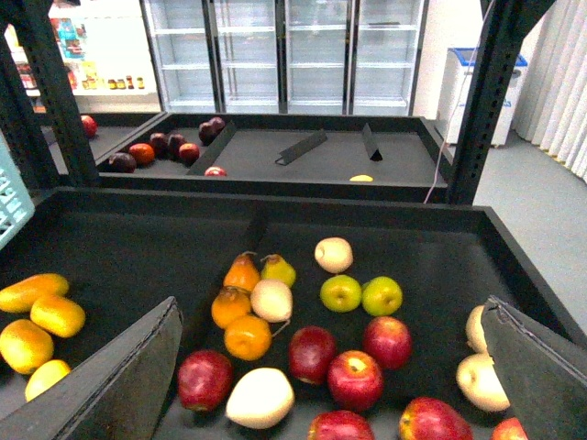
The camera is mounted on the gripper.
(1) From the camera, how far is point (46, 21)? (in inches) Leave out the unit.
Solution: 34.9
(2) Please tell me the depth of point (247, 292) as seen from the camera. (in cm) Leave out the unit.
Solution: 71.3
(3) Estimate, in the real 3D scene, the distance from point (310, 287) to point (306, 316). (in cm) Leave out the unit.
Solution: 8.6
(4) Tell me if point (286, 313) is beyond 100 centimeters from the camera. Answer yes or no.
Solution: No
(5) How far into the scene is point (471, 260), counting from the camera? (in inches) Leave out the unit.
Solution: 33.5
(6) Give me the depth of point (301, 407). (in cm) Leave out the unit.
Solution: 53.8
